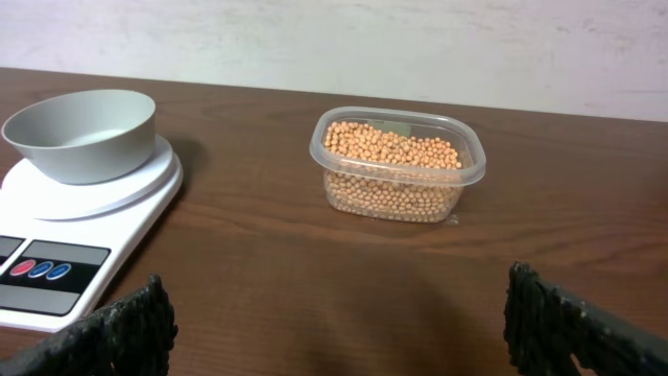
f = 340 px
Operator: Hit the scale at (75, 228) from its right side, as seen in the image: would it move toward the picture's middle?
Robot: no
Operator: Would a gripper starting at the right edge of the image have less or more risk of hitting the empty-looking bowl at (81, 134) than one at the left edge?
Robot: less
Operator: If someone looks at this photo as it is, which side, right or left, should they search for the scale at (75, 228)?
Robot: left
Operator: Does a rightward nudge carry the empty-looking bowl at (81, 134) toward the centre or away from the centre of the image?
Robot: toward the centre
